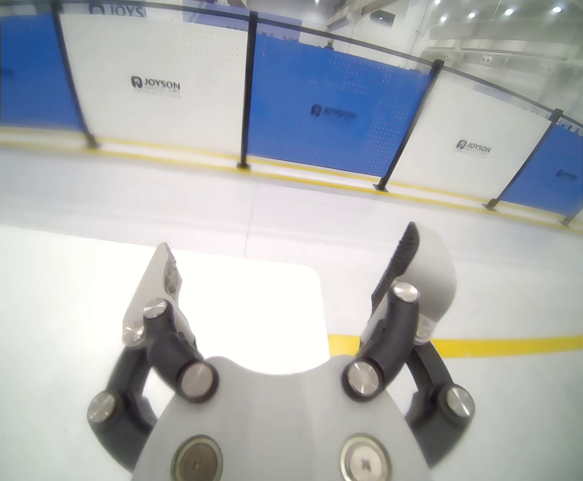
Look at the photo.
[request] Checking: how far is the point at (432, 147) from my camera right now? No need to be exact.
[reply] It's 81 inches away.
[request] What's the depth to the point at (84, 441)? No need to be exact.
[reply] The depth is 9 inches.
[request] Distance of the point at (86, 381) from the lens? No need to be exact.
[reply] Roughly 11 inches from the viewpoint.
